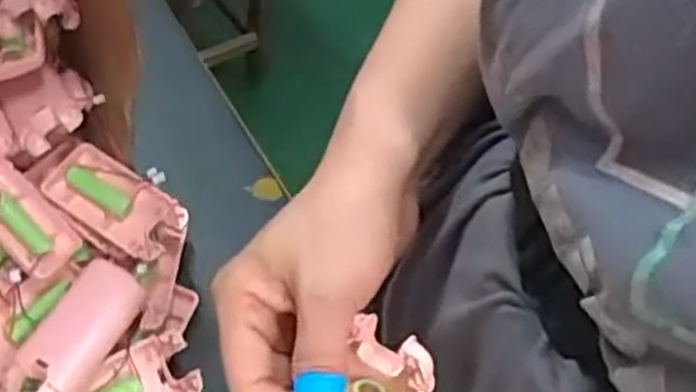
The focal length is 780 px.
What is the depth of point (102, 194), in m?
0.502
